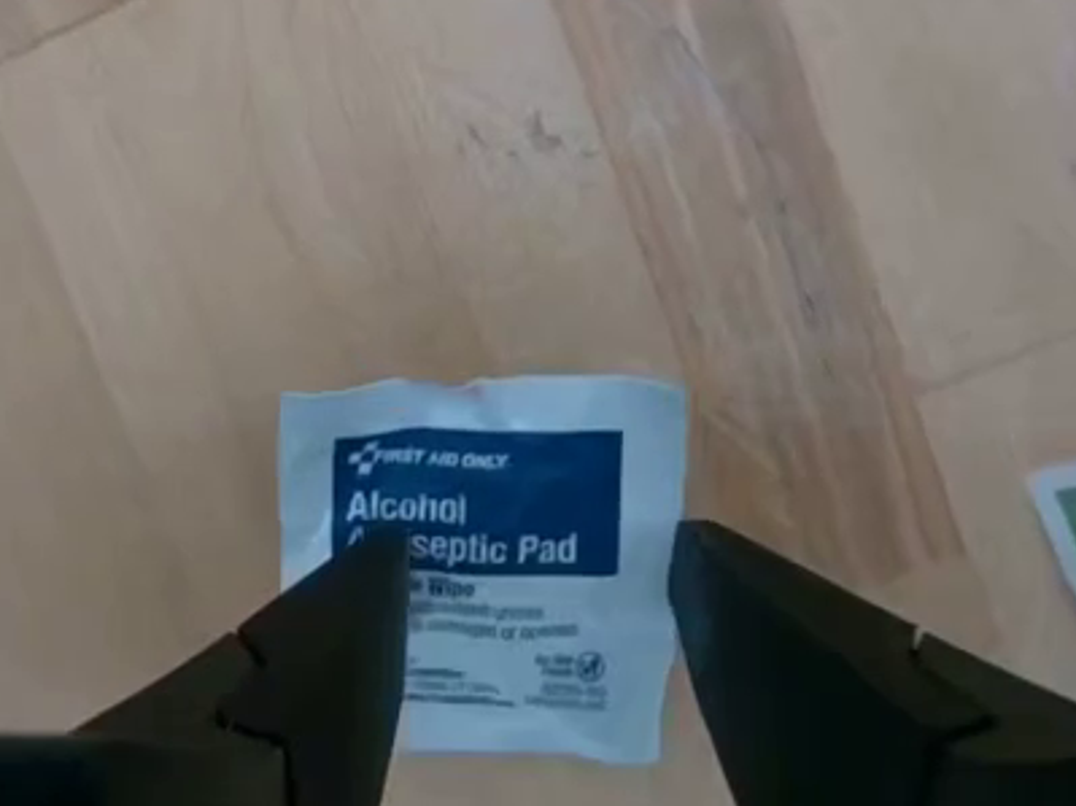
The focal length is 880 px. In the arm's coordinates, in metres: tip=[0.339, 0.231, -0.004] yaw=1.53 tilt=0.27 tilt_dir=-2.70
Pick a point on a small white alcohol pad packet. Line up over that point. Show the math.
Small white alcohol pad packet: at (481, 564)
Spot straight below the gripper: (540, 553)
Error right in the image ≈ -0.007 m
Error up in the image ≈ 0.000 m
Image right, in the arm's axes = (cos(yaw), sin(yaw)) = (cos(1.53), sin(1.53)) = (0.041, 0.999)
Image up, in the arm's axes = (-sin(yaw), cos(yaw)) = (-0.999, 0.041)
Move = error right * image right + error up * image up = -0.007 * (0.041, 0.999) + 0.000 * (-0.999, 0.041) = (0.000, -0.007) m
New position = tip + move = (0.339, 0.231) + (0.000, -0.007) = (0.339, 0.224) m
Distance to move = sqrt(0.000^2 + (-0.007)^2) = 0.007 m
Already lined up (within 0.02 m)? 0.007 < 0.02, so yes
